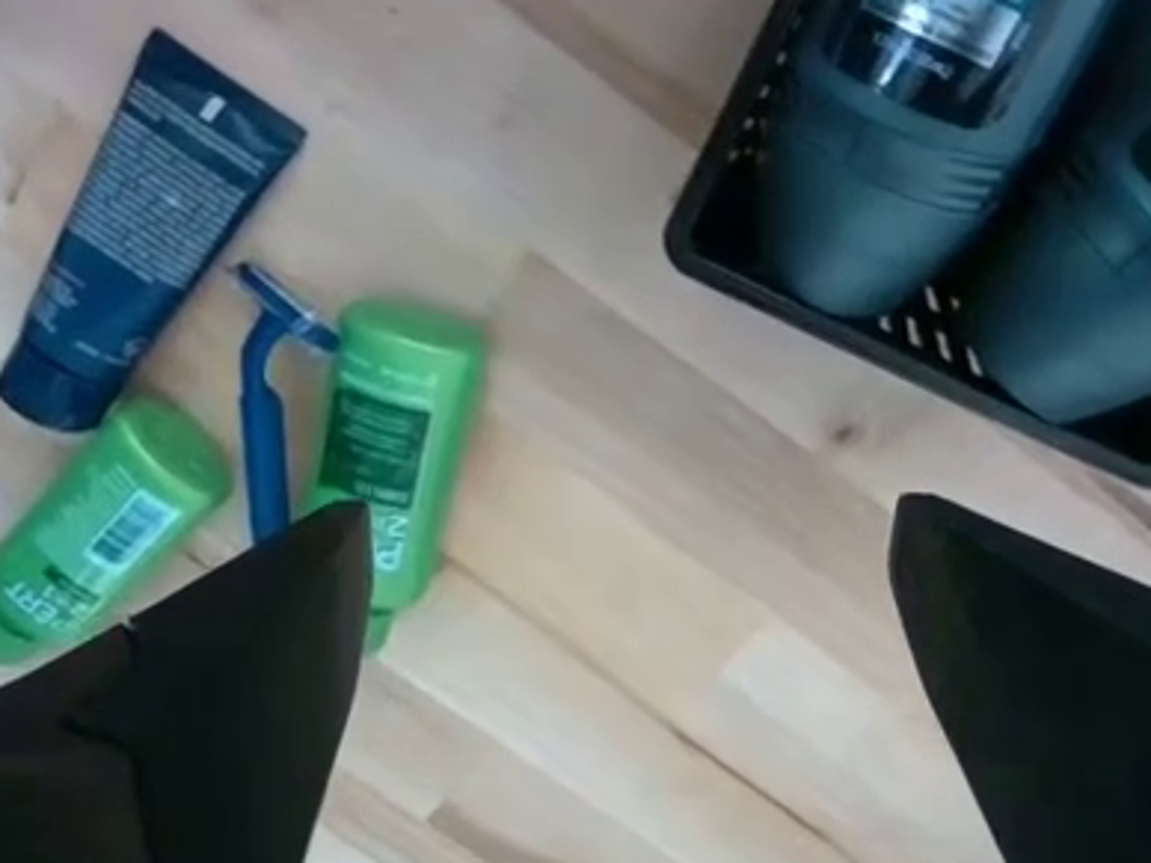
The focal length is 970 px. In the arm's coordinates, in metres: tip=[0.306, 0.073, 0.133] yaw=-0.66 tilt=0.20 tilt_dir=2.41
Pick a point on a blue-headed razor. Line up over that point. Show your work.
Blue-headed razor: at (268, 392)
Where the gripper would land: (719, 271)
Gap right in the picture ≈ -0.112 m
Gap up in the picture ≈ -0.031 m
Picture right, in the arm's axes = (cos(yaw), sin(yaw)) = (cos(-0.66), sin(-0.66)) = (0.790, -0.613)
Picture up, in the arm's axes = (-sin(yaw), cos(yaw)) = (0.613, 0.790)
Move = gap right × picture right + gap up × picture up = -0.112 × (0.790, -0.613) + (-0.031) × (0.613, 0.790) = (-0.107, 0.044) m
New position = tip + move = (0.306, 0.073) + (-0.107, 0.044) = (0.199, 0.117) m
Length of the move = √((-0.107)² + 0.044²) = 0.116 m
Lined up before the move (within 0.02 m)? 0.116 ≥ 0.02, so no
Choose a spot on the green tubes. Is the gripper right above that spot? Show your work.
Green tubes: at (396, 437)
Where the gripper would land: (719, 271)
Gap right in the picture ≈ -0.076 m
Gap up in the picture ≈ -0.039 m
Picture right, in the arm's axes = (cos(yaw), sin(yaw)) = (cos(-0.66), sin(-0.66)) = (0.790, -0.613)
Picture up, in the arm's axes = (-sin(yaw), cos(yaw)) = (0.613, 0.790)
Move = gap right × picture right + gap up × picture up = -0.076 × (0.790, -0.613) + (-0.039) × (0.613, 0.790) = (-0.084, 0.016) m
New position = tip + move = (0.306, 0.073) + (-0.084, 0.016) = (0.222, 0.089) m
Length of the move = √((-0.084)² + 0.016²) = 0.086 m
Lined up (within 0.02 m)? 0.086 ≥ 0.02, so no
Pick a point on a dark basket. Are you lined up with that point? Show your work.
Dark basket: at (722, 232)
Where the gripper would land: (719, 271)
Gap right in the picture ≈ 0.002 m
Gap up in the picture ≈ 0.019 m
Picture right, in the arm's axes = (cos(yaw), sin(yaw)) = (cos(-0.66), sin(-0.66)) = (0.790, -0.613)
Picture up, in the arm's axes = (-sin(yaw), cos(yaw)) = (0.613, 0.790)
Move = gap right × picture right + gap up × picture up = 0.002 × (0.790, -0.613) + 0.019 × (0.613, 0.790) = (0.013, 0.014) m
New position = tip + move = (0.306, 0.073) + (0.013, 0.014) = (0.319, 0.087) m
Length of the move = √(0.013² + 0.014²) = 0.019 m
Lined up (within 0.02 m)? 0.019 < 0.02, so yes
